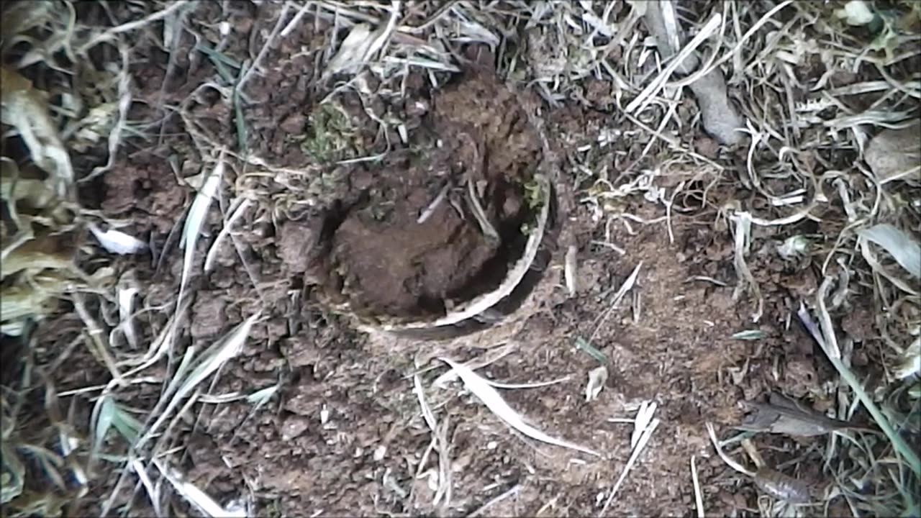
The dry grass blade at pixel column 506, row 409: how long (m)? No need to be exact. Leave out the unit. 0.03
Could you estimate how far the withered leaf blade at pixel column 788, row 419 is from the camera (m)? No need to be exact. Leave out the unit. 0.24
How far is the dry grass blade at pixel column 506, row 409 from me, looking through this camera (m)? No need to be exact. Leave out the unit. 0.24
